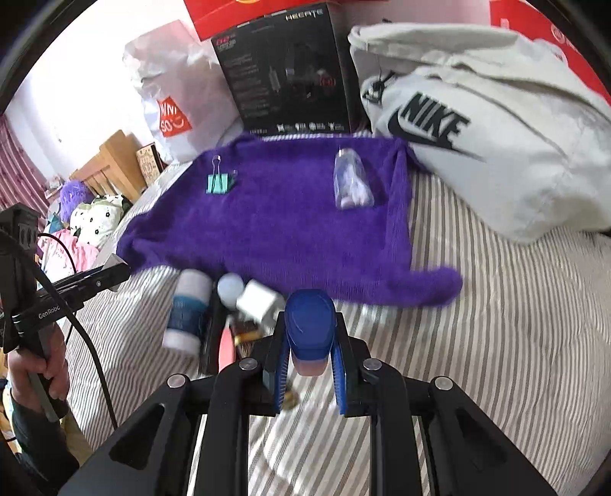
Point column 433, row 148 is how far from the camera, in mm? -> About 207mm.
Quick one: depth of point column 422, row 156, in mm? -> About 230mm.
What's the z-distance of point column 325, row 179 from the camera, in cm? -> About 27cm.
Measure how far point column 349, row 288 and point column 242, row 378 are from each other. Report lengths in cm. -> About 10cm.
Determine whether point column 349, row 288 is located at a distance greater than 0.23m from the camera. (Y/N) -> N.
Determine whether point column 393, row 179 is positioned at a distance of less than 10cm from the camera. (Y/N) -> N.
